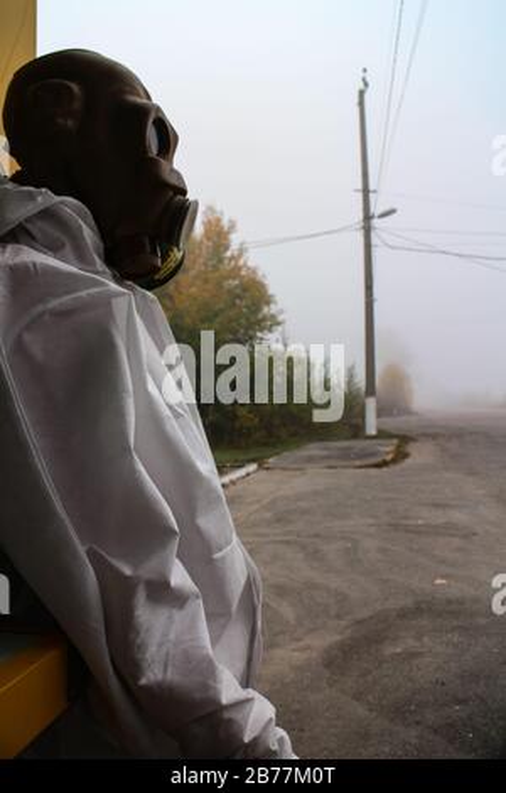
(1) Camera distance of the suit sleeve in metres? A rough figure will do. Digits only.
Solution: 1.3
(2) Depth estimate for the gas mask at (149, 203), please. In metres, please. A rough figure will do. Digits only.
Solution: 1.4
